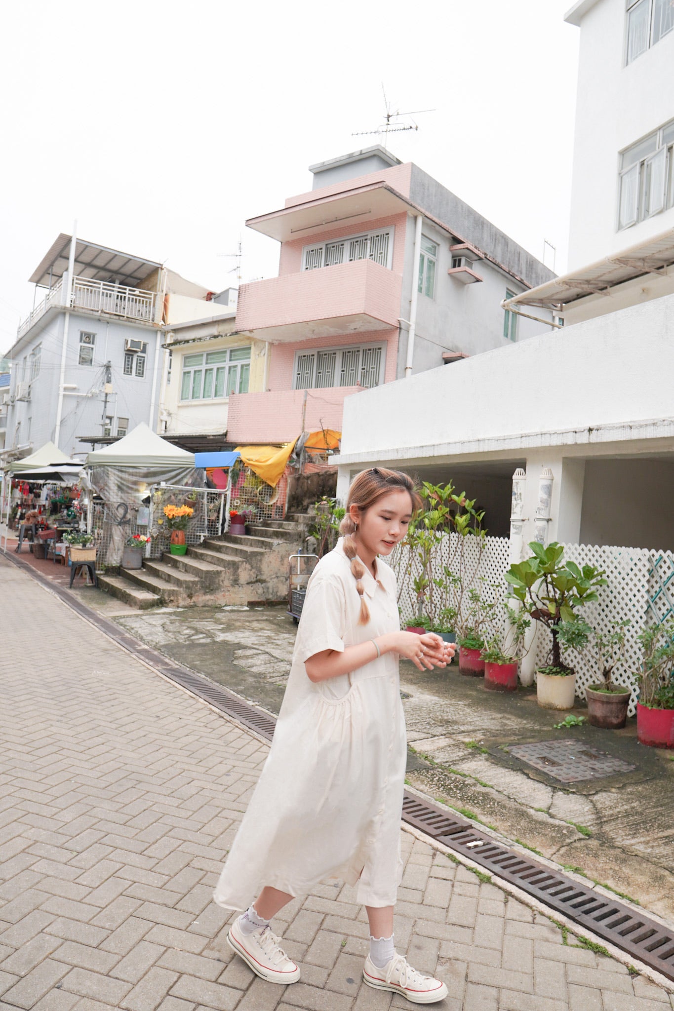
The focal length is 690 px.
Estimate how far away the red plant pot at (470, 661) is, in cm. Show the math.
Opposite edges: (471, 648), (471, 676)
Actual size ~ 32.4 cm
Apparent size = 676 - 648 = 28 px
Distance from the camera = focal length * actual size / apparent size = 690 * 32.4 / 28 = 798.4 cm
